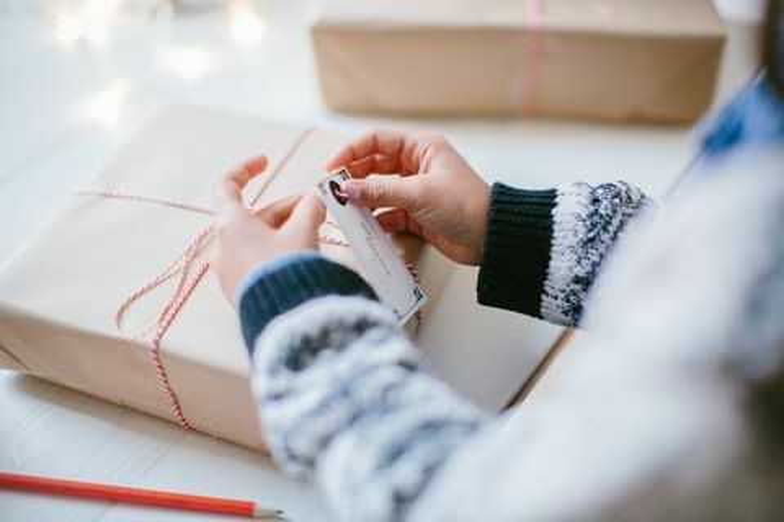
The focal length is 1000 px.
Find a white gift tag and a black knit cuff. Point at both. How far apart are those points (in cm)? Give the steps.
White gift tag: at (373, 252), depth ≈ 67.0 cm
Black knit cuff: at (516, 248), depth ≈ 67.4 cm
Offset across the image ≈ 9.7 cm
Depth offset = 67.4 - 67.0 = 0.4 cm
Distance = √(offset across the image² + depth offset²) = √(9.7² + 0.4²) = 9.7 cm
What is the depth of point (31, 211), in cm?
82.2
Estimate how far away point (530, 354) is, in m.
0.70
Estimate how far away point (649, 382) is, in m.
0.45
